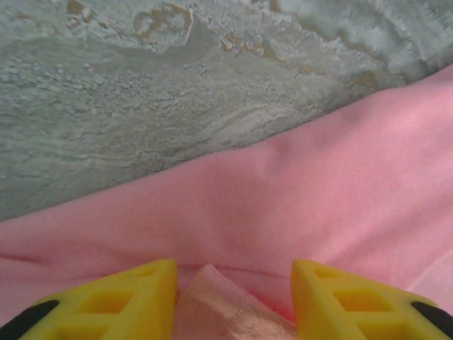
> How far off is the pink cloth at (x=348, y=191) from whoever took this picture?
approximately 11.7 centimetres
> Along the gripper frame's vertical axis, how far is the pink cloth at (x=348, y=191) from where the gripper points?
up 1.3 centimetres
> How much lateral travel brings the tool tip in line with the pink cloth at (x=348, y=191)?
right 4.9 centimetres
